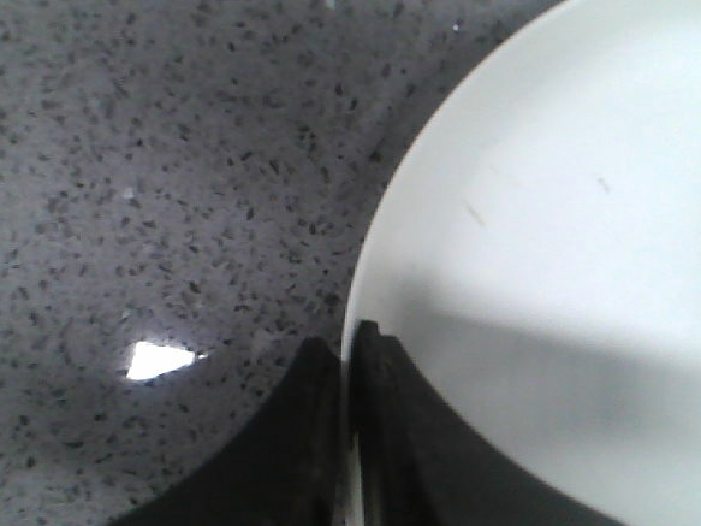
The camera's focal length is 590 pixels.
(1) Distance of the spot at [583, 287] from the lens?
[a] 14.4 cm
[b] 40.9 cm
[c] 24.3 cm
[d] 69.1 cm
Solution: a
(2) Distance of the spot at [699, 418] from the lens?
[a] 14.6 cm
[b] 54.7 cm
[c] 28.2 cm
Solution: a
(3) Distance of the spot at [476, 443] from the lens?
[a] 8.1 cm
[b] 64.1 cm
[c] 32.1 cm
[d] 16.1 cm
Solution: a
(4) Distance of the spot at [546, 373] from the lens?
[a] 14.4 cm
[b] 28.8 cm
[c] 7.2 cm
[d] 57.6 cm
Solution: a
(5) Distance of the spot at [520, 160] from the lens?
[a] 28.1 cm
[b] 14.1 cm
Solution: b
